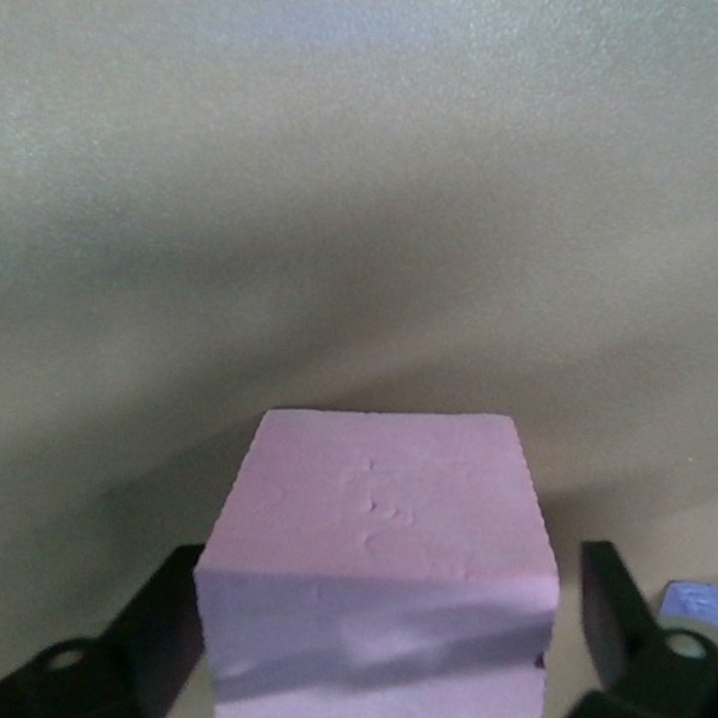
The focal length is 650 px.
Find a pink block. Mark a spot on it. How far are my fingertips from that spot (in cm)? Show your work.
Where the fingertips would meet: pixel (397, 553), depth ≈ 16.4 cm
Pink block: pixel (378, 567), depth ≈ 11.2 cm
Forward = object depth - fingertip depth = 11.2 - 16.4 = -5.2 cm
Right of the fingertips ≈ 0.0 cm
Down from the fingertips ≈ -1.6 cm
Distance = sqrt(forward^2 + right^2 + down^2) = sqrt((-5.2)^2 + 0.0^2 + (-1.6)^2) = 5.4 cm
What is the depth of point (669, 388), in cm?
16.4
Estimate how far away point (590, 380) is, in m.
0.16
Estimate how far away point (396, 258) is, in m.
0.15
